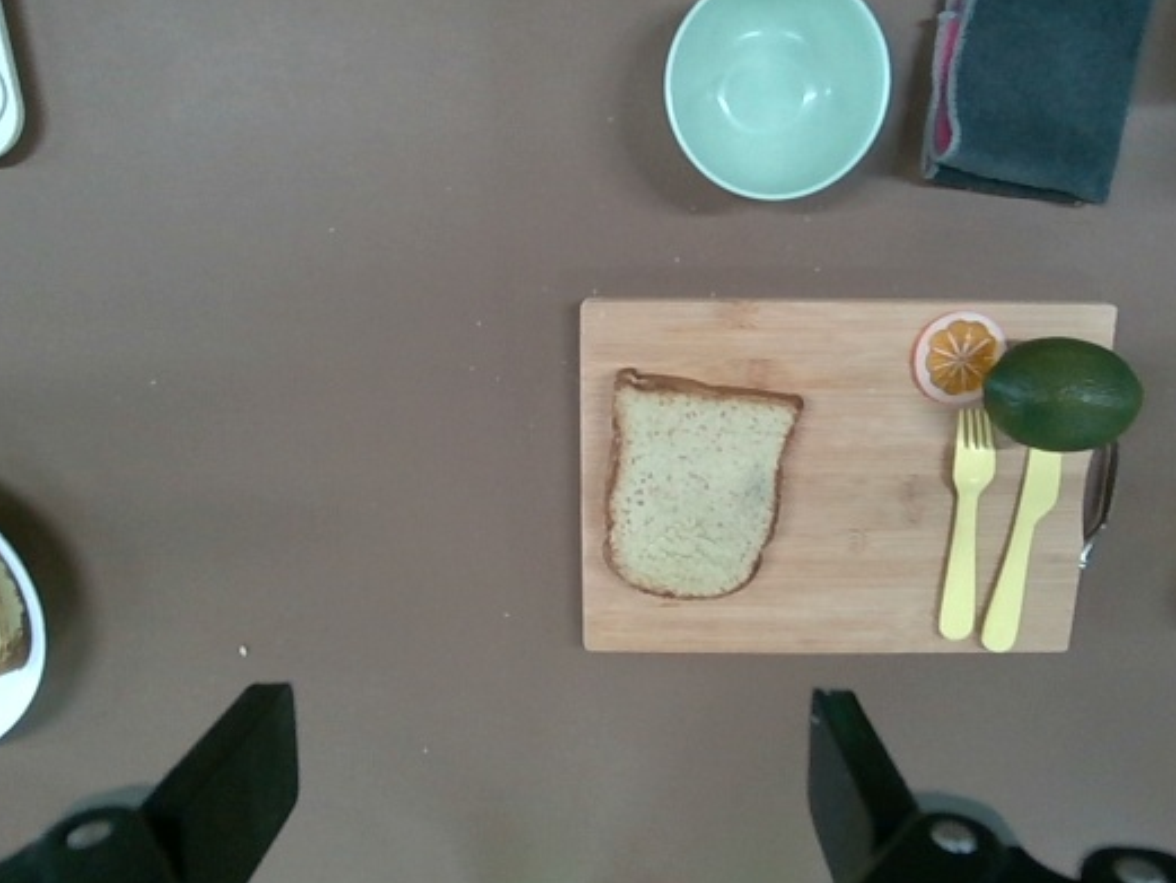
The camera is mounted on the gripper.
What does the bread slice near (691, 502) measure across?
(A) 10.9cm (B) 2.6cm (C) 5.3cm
A
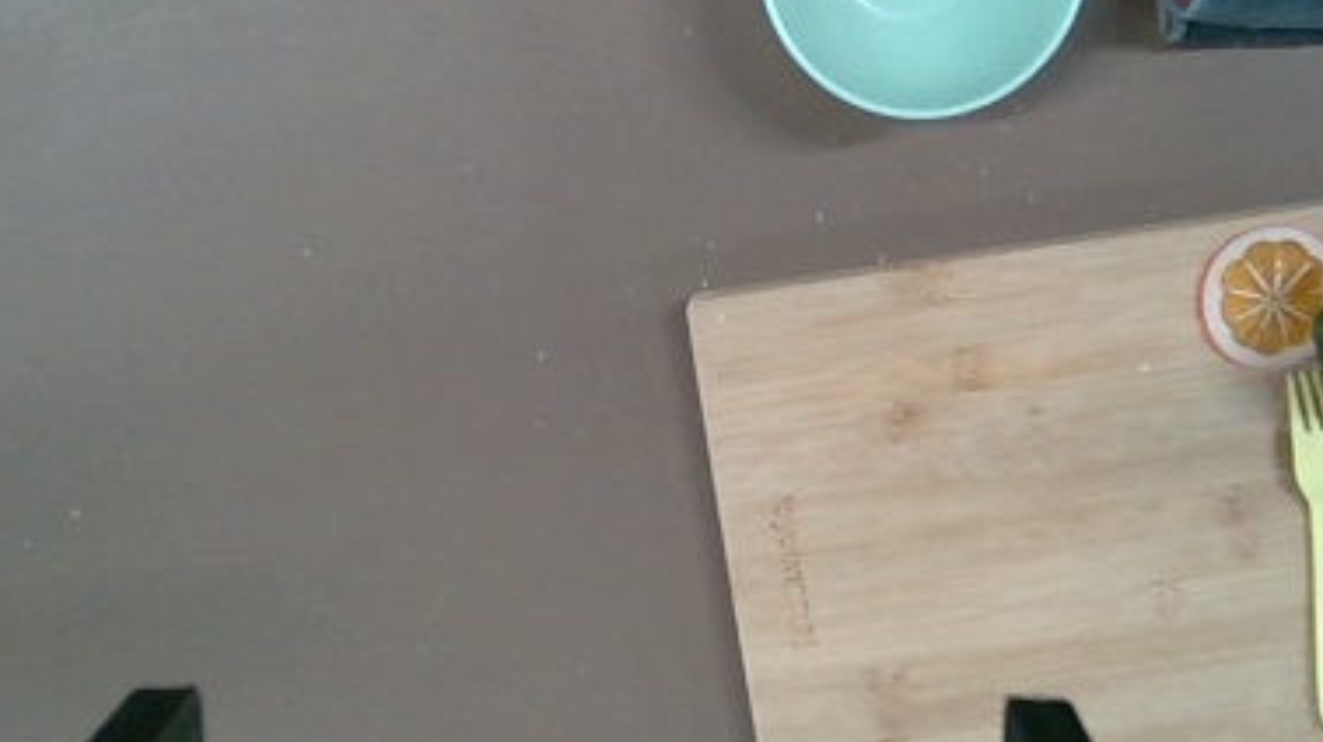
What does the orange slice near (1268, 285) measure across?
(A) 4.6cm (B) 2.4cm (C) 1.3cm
A
